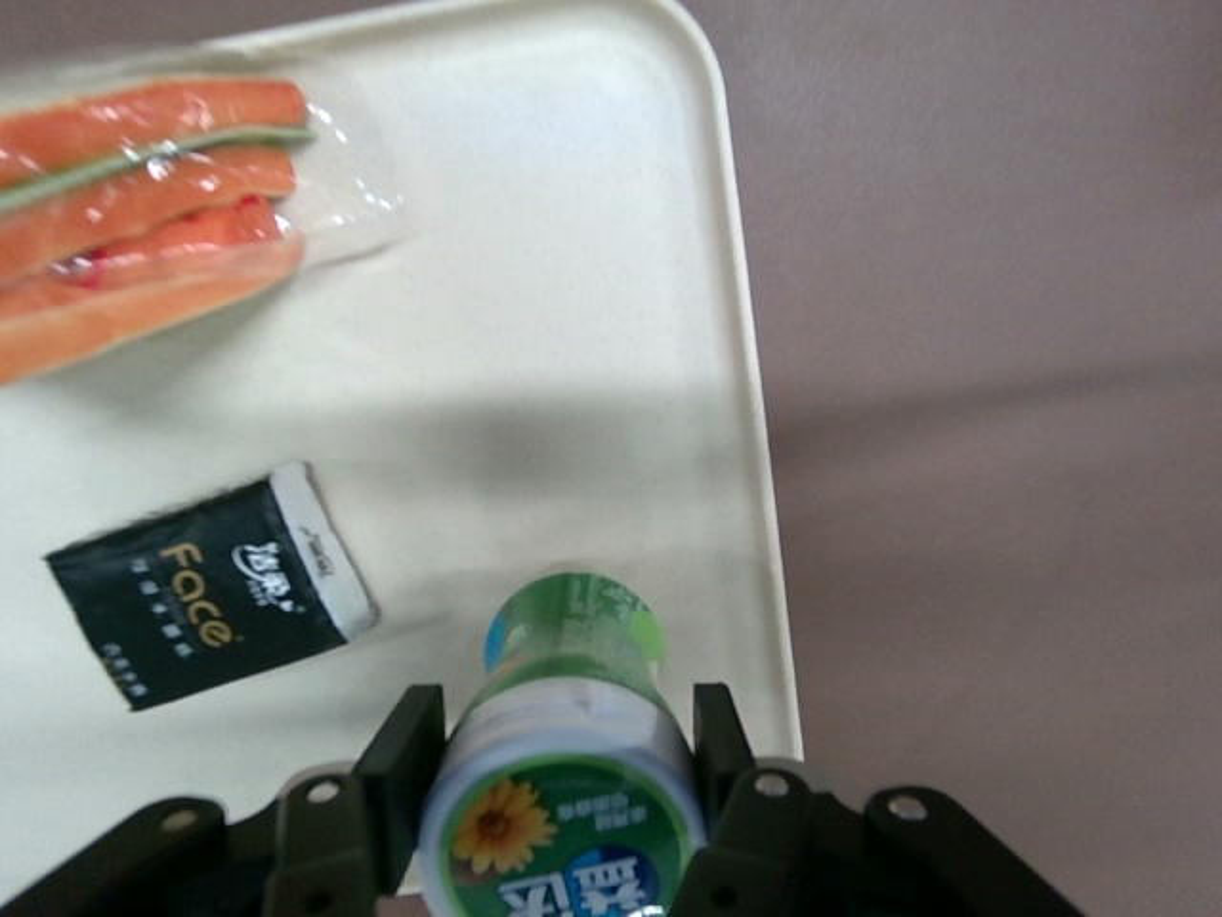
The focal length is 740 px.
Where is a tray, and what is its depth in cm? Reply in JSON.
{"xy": [516, 392], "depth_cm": 22.1}
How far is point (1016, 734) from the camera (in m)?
0.25
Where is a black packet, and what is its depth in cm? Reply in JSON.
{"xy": [210, 593], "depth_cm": 21.1}
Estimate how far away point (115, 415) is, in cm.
22.5
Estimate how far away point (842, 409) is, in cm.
22.3
